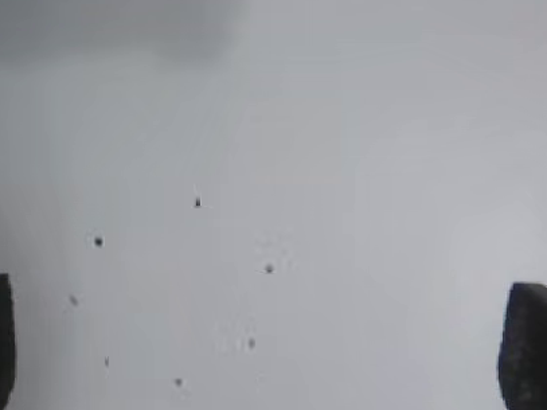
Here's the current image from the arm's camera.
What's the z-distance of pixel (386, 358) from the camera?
About 0.317 metres
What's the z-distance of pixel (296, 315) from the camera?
About 0.315 metres
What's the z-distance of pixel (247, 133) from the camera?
About 0.301 metres
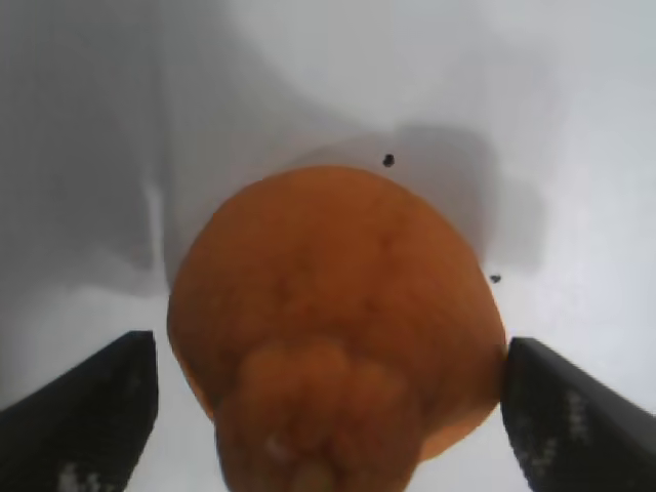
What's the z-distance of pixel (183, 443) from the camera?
About 0.182 metres
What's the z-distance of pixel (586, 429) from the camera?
About 0.088 metres
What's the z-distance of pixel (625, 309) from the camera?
About 0.153 metres
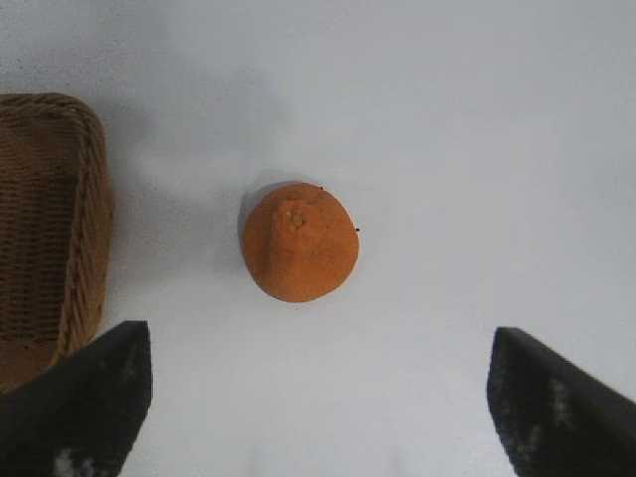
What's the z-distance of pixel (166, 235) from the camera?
About 0.398 metres
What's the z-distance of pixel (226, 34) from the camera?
About 0.436 metres
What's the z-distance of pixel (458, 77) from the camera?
About 0.418 metres
